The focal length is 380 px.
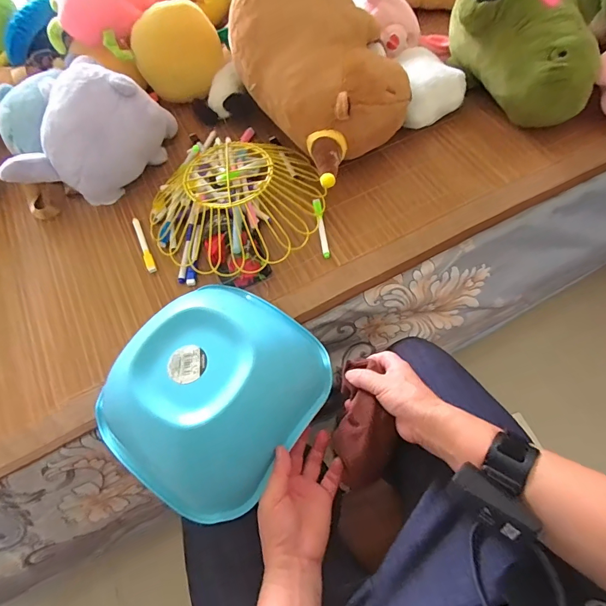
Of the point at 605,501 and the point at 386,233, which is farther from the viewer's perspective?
the point at 386,233

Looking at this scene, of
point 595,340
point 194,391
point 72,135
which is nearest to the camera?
point 194,391

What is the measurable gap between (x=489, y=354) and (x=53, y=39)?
5.483 ft

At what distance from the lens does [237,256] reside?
0.565 m

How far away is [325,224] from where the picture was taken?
0.618 m

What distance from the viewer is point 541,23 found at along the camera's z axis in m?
0.605

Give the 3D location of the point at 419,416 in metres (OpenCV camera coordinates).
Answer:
(0.120, 0.117, 0.396)

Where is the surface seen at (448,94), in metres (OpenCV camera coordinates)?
(0.253, -0.361, 0.663)

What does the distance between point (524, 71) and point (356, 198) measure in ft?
1.092

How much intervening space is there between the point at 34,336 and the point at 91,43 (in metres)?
0.523

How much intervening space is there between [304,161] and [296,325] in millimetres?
316

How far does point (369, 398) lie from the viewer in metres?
0.447

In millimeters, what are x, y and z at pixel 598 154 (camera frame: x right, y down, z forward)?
(496, -249, 638)

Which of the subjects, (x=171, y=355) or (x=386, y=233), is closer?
(x=171, y=355)

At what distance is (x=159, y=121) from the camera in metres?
0.657

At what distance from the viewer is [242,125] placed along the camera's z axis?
0.726 m

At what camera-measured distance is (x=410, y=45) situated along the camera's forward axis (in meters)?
0.726

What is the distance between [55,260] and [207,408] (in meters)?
0.417

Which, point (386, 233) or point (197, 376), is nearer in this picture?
point (197, 376)

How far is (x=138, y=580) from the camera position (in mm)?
952

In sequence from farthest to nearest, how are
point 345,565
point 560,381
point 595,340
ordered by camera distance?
point 560,381
point 595,340
point 345,565

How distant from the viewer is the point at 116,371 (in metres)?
0.444

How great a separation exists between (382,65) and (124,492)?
29.50 inches
